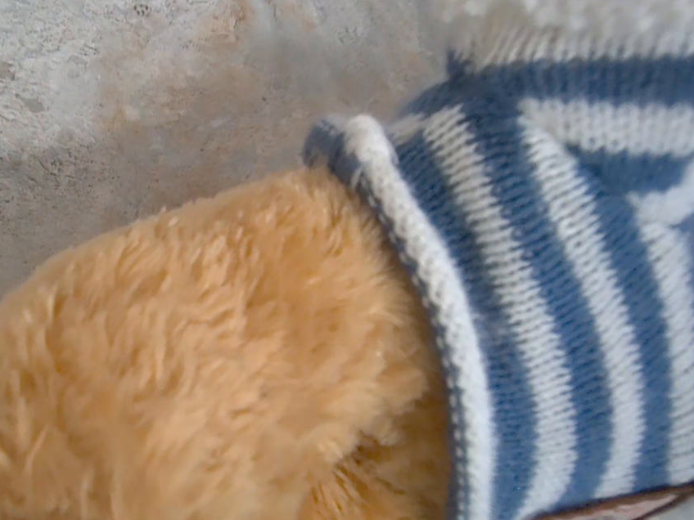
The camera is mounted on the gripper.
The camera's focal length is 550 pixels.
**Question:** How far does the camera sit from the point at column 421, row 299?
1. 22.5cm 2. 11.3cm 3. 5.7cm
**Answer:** 2. 11.3cm

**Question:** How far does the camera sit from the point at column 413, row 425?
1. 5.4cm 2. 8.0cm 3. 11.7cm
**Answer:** 3. 11.7cm

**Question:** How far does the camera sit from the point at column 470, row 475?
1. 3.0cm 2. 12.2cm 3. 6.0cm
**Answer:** 2. 12.2cm

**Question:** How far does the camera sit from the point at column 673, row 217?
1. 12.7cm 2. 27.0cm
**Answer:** 1. 12.7cm

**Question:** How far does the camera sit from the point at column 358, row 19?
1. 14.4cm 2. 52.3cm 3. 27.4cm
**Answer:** 3. 27.4cm

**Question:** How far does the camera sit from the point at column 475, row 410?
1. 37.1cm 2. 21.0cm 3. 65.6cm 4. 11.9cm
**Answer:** 4. 11.9cm

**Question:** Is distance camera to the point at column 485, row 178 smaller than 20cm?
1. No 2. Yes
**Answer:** 2. Yes

